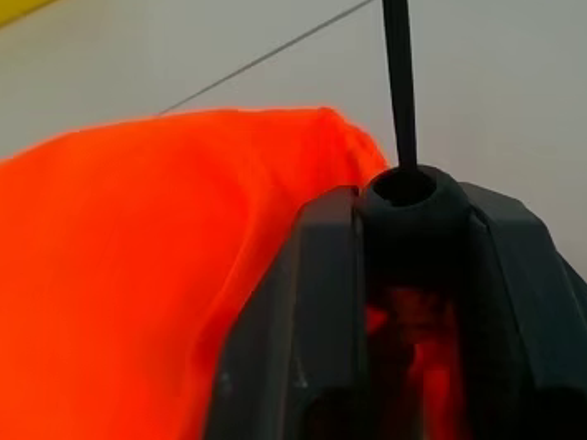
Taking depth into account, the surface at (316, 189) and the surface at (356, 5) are 14.4 cm apart.
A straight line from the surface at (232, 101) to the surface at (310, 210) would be 13.0 cm long.
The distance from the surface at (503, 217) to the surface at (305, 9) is 18.5 cm.
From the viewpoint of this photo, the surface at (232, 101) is 20.9 cm away.
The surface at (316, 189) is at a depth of 11.3 cm.
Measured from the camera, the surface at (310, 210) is 8.7 cm away.
